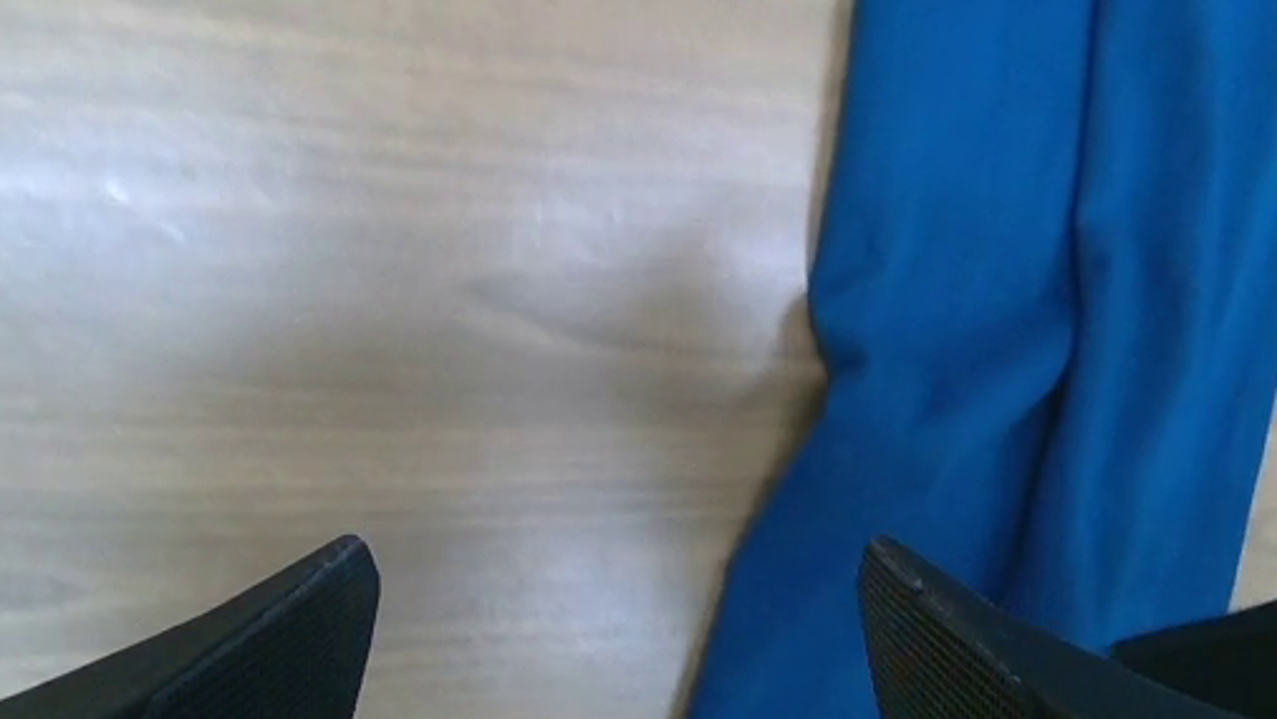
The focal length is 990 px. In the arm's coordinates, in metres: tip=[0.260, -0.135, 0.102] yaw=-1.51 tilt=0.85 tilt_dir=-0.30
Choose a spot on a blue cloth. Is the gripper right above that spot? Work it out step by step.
Blue cloth: pixel (1096, 21)
Going straight down, the gripper lands at: (480, 479)
Gap right in the image ≈ 0.180 m
Gap up in the image ≈ 0.124 m
Image right, in the arm's axes = (cos(yaw), sin(yaw)) = (cos(-1.51), sin(-1.51)) = (0.061, -0.998)
Image up, in the arm's axes = (-sin(yaw), cos(yaw)) = (0.998, 0.061)
Move = gap right × image right + gap up × image up = 0.180 × (0.061, -0.998) + 0.124 × (0.998, 0.061) = (0.135, -0.172) m
Goal = tip + move = (0.260, -0.135) + (0.135, -0.172) = (0.395, -0.307) m
Distance to move = √(0.135² + (-0.172)²) = 0.219 m
Lined up (within 0.02 m)? 0.219 ≥ 0.02, so no
